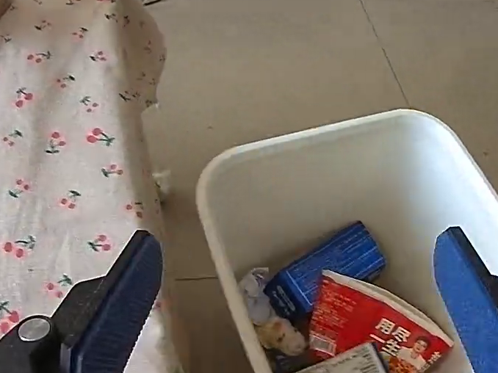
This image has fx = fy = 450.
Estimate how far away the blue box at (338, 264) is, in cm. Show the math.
Real size: about 12.9 cm
Edges: (271, 303), (376, 244)
Size in pixels = sqrt((376 - 271)^2 + (303 - 244)^2) = 120 px
Distance = focal length * real size / size in pixels = 450 * 12.9 / 120 = 48.4 cm
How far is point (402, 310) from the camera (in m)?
0.409
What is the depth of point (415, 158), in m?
0.400
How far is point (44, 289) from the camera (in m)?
0.194
